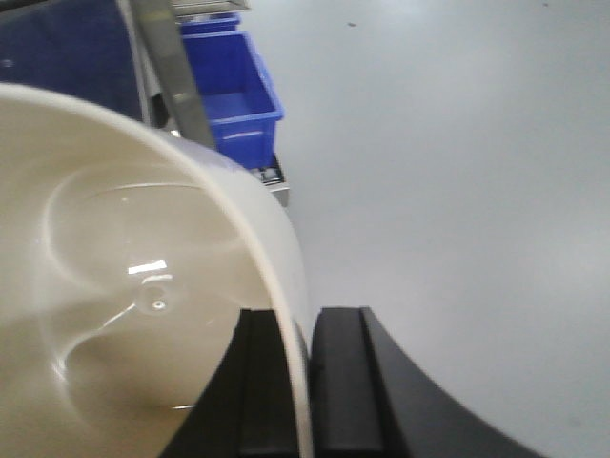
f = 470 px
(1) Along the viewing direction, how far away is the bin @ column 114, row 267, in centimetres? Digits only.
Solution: 18.1
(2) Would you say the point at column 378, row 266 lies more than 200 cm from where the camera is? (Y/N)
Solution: N
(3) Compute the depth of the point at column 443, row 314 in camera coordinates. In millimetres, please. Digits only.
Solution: 1195
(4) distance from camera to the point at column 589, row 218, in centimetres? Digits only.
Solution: 138.5
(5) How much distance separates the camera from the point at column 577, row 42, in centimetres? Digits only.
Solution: 200.0
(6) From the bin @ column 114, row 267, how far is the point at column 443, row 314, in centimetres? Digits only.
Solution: 112.3
